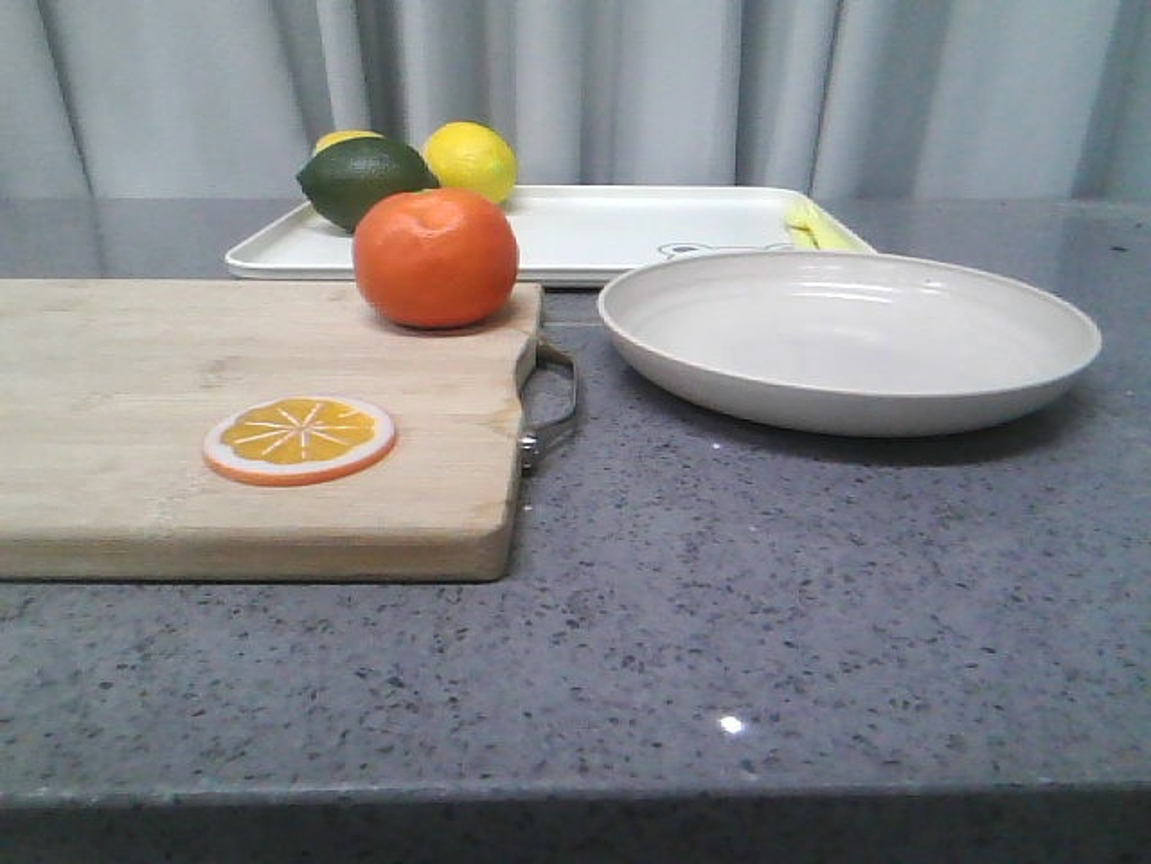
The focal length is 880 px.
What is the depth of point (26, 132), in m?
0.722
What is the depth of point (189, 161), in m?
0.748
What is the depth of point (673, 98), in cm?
73.3
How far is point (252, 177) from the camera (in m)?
0.749
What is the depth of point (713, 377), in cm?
30.2
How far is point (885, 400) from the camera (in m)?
0.284
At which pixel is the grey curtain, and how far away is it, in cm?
(838, 98), 73.4 cm
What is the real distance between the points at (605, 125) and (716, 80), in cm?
12.4
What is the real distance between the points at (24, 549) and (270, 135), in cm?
58.3
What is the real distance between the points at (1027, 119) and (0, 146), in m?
0.862
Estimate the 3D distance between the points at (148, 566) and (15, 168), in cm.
66.5
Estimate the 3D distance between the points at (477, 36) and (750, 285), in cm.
47.9
